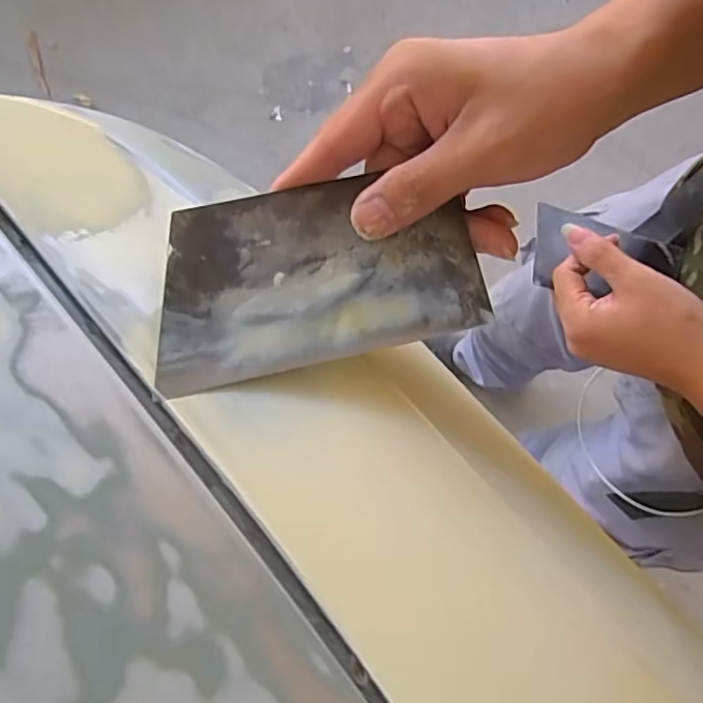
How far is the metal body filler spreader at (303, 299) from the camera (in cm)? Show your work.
Opposite edges: (161, 308), (472, 241)
Physical size ≈ 13.0 cm
Size in pixels = √((472 − 161)² + (308 − 241)²) = 318 px
Focal length ≈ 630 px
Distance = focal length × physical size ÷ size in pixels = 630 × 13.0 ÷ 318 = 25.8 cm
